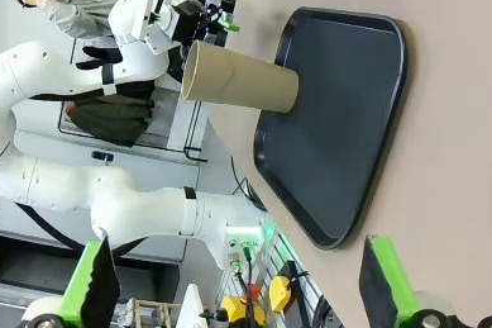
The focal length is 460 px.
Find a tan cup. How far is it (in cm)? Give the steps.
Location: (221, 75)
Endpoints: (235, 104), (247, 56)
Size in pixels = sqrt((247 - 235)**2 + (104 - 56)**2) = 49 px
Actual size ~ 6.9 cm
Depth = focal length * actual size / size in pixels = 460 * 6.9 / 49 = 64.8 cm
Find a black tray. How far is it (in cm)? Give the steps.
Location: (318, 151)
Endpoints: (299, 223), (355, 14)
Size in pixels = sqrt((355 - 299)**2 + (223 - 14)**2) = 216 px
Actual size ~ 26.4 cm
Depth = focal length * actual size / size in pixels = 460 * 26.4 / 216 = 56.2 cm
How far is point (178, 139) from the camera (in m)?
4.707
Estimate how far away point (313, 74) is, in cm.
62.8
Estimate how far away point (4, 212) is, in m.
4.125
